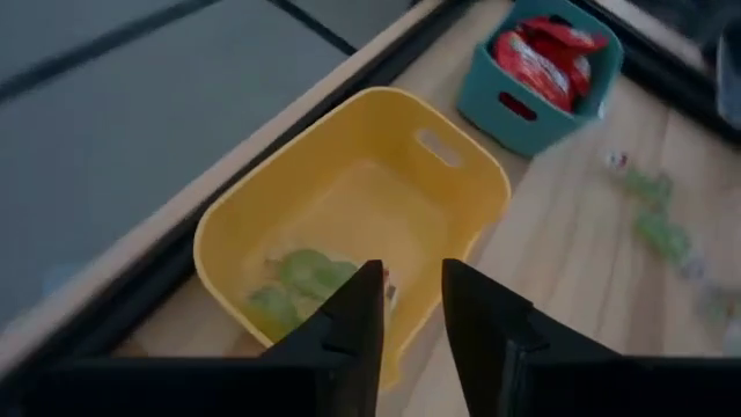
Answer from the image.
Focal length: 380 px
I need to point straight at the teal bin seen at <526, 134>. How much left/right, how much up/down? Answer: right 0.108 m, then up 0.013 m
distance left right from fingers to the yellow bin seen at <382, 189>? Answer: left 0.004 m
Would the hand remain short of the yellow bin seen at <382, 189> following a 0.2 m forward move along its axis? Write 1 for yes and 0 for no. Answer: 0
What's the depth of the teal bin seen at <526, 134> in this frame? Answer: 0.289 m
